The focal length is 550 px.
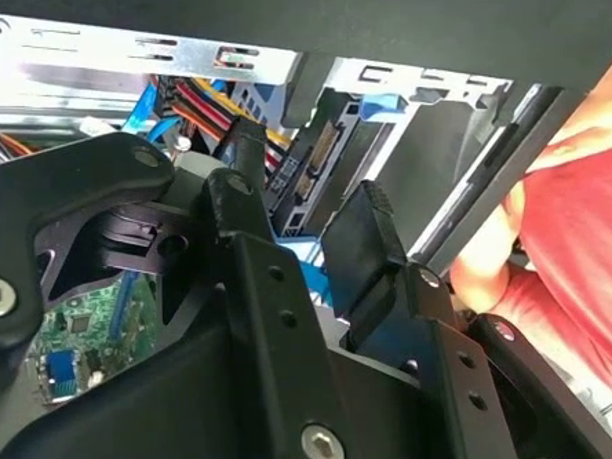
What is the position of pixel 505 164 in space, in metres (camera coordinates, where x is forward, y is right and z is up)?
(0.229, 0.081, 0.027)

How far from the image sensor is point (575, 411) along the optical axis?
107 millimetres

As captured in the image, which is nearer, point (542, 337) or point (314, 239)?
point (314, 239)

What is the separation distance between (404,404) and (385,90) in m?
0.107

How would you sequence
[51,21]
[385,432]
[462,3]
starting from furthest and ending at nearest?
[462,3] → [51,21] → [385,432]

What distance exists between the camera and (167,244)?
0.114m

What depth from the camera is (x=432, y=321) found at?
0.358ft

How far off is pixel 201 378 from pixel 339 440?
21 millimetres

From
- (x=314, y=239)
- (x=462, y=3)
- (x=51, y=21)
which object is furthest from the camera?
(x=314, y=239)

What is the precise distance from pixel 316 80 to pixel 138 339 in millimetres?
312

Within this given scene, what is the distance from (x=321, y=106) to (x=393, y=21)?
0.053 m

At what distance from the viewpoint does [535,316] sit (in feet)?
2.630

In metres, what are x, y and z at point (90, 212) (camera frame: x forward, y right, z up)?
(0.093, -0.038, 0.003)

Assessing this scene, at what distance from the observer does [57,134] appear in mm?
313

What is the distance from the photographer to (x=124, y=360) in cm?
43.9

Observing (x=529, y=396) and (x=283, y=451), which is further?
(x=529, y=396)

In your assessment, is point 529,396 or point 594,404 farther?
point 594,404

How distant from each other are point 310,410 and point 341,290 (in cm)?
7.4

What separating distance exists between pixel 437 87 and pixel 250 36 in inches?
3.09

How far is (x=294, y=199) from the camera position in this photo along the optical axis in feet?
0.724

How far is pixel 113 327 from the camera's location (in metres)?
0.453

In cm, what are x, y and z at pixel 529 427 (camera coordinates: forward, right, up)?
(10.8, 4.3, -3.8)

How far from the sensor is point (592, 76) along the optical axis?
8.23 inches
